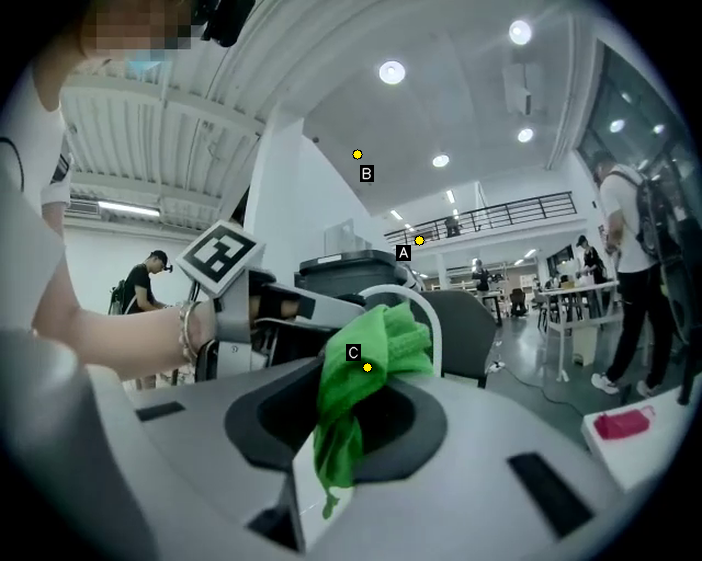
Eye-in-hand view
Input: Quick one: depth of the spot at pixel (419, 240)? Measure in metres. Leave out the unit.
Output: 5.48
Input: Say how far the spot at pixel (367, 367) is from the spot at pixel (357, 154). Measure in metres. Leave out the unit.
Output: 5.64
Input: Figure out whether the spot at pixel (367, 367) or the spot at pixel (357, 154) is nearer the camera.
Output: spot at pixel (367, 367)
